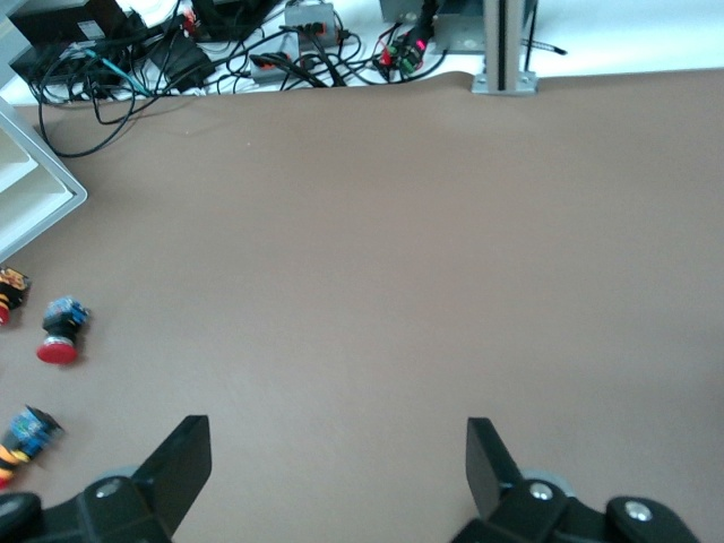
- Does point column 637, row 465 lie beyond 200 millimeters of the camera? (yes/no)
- Yes
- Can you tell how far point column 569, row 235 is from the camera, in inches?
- Approx. 17.2 inches
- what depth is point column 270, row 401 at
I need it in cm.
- Approx. 42.2 centimeters
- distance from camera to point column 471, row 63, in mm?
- Approx. 645 millimeters
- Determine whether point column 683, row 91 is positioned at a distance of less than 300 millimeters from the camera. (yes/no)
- No
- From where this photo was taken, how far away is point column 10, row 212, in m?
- Approx. 0.636 meters
